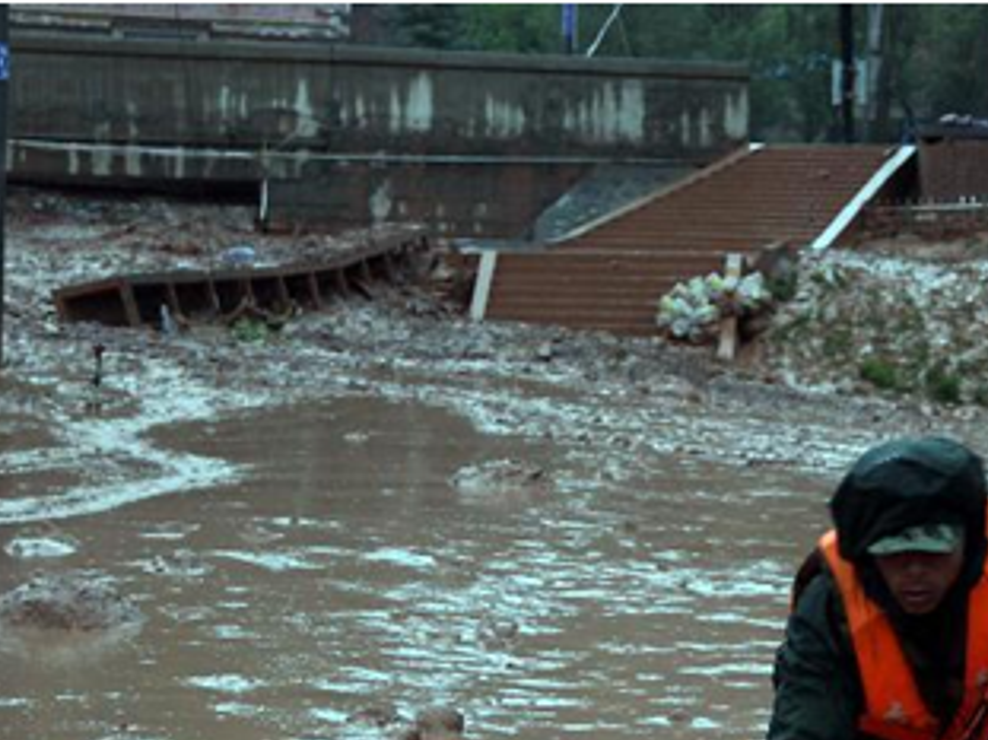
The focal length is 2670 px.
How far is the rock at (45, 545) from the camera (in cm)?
1203.9
